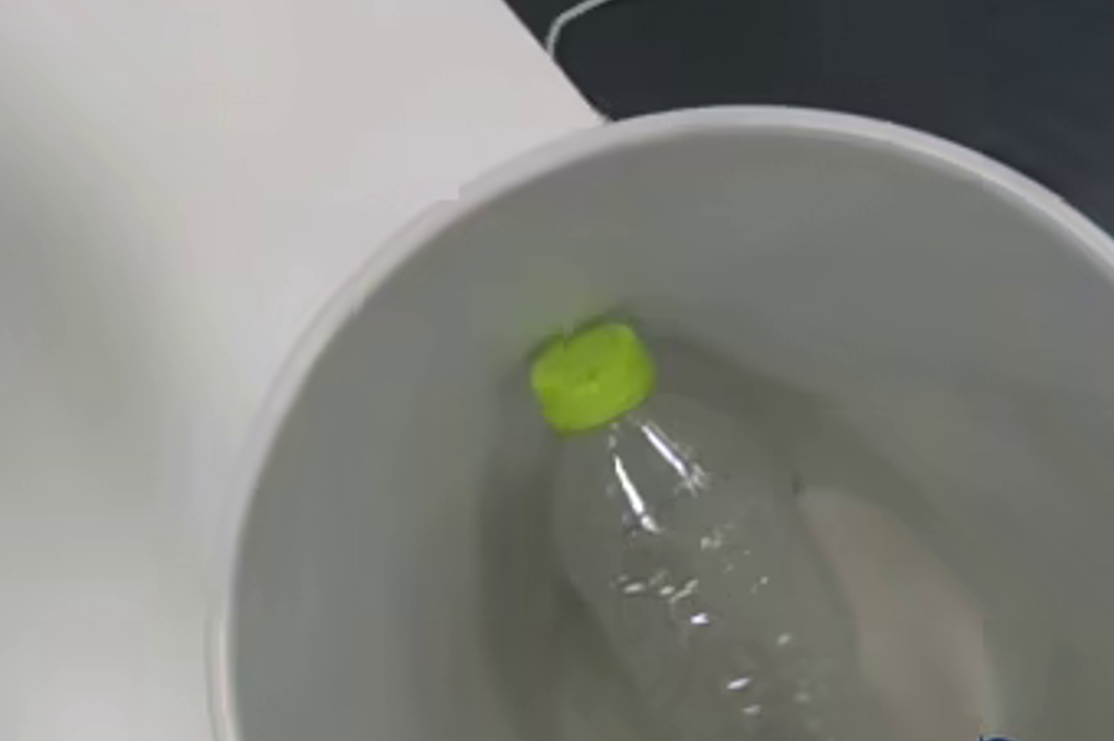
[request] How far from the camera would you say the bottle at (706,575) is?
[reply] Approx. 343 millimeters.
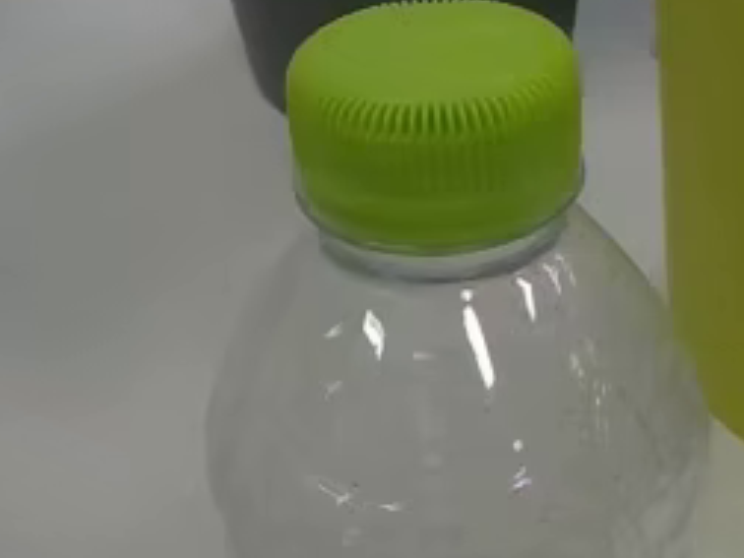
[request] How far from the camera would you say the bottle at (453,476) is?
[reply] Approx. 129 millimeters.
